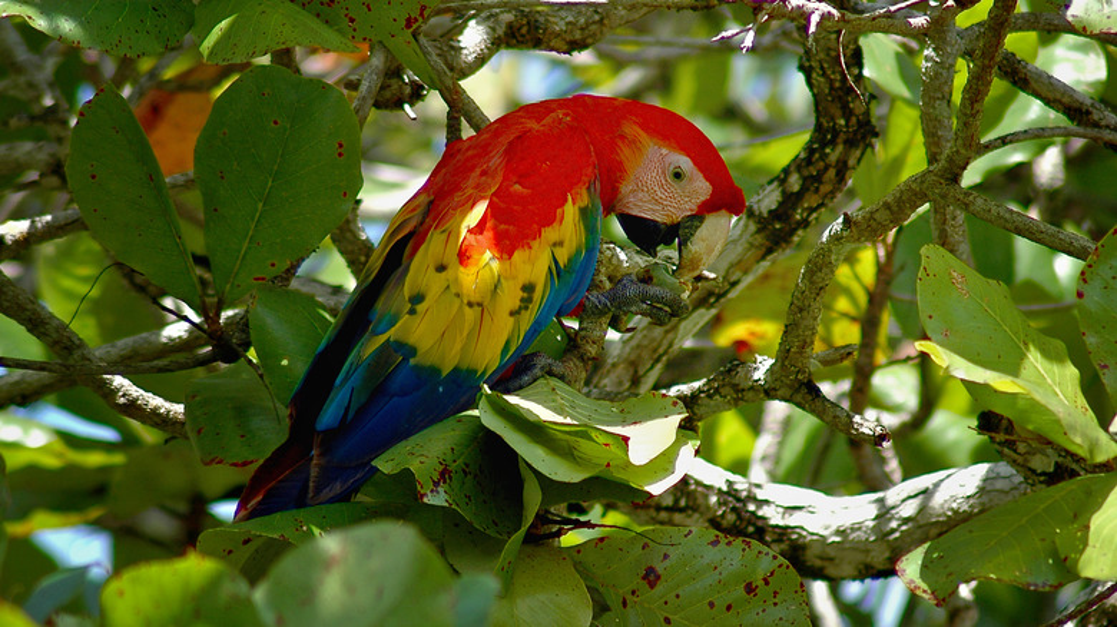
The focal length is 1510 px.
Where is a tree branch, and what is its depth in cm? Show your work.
Location: (831, 517)
Edges: (613, 506), (1026, 491)
Apparent size = sqrt((1026 - 613)^2 + (506 - 491)^2) = 413 px
Physical size: about 33.9 cm
Depth = focal length * physical size / apparent size = 1510 * 33.9 / 413 = 123.9 cm
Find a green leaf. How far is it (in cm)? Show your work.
Location: (272, 175)
Edges: (235, 298), (301, 78)
Apparent size = sqrt((301 - 235)^2 + (298 - 78)^2) = 230 px
Physical size: about 15.8 cm
Depth = focal length * physical size / apparent size = 1510 * 15.8 / 230 = 103.7 cm
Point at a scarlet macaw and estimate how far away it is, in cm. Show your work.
Location: (490, 276)
Edges: (241, 500), (675, 113)
Apparent size = sqrt((675 - 241)^2 + (500 - 113)^2) = 581 px
Physical size: about 43.7 cm
Depth = focal length * physical size / apparent size = 1510 * 43.7 / 581 = 113.6 cm
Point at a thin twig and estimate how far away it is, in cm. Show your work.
Location: (1018, 222)
Edges: (940, 189), (1091, 252)
Apparent size = sqrt((1091 - 940)^2 + (252 - 189)^2) = 164 px
Physical size: about 10.8 cm
Depth = focal length * physical size / apparent size = 1510 * 10.8 / 164 = 99.4 cm
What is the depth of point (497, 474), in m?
0.97
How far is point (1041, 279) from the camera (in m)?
1.42
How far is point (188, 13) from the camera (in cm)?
103.5
